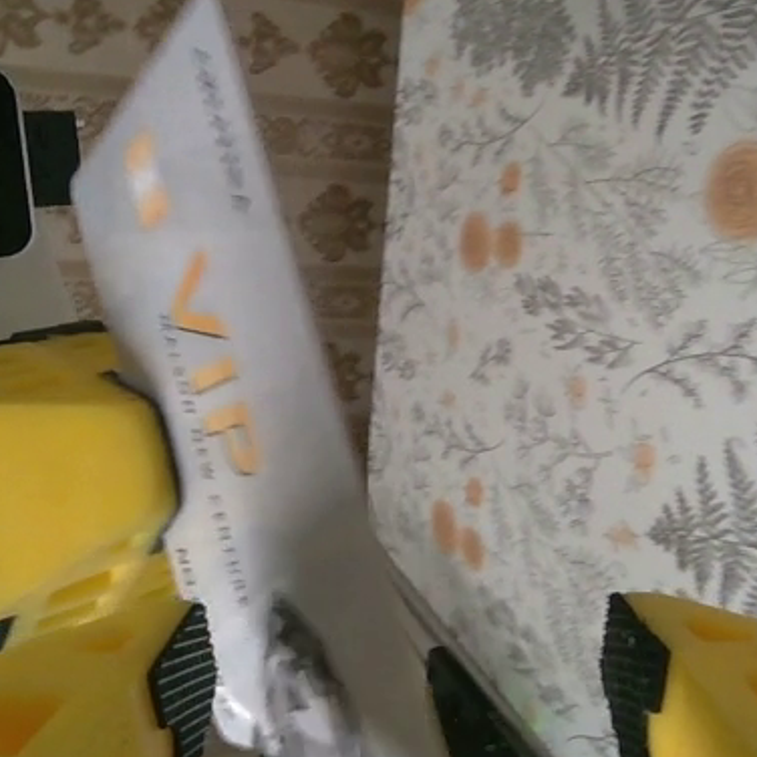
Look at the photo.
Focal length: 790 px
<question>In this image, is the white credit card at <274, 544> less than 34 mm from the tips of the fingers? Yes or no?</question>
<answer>Yes</answer>
